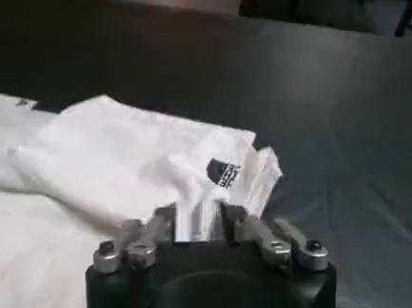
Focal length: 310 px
Depth to the small dark printed logo near (223, 172), please. Give it in cm. No need to be exact. Format: JSON -> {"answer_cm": 26}
Measured side to side, is the small dark printed logo near (223, 172) larger than 1 cm? Format: JSON -> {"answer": true}
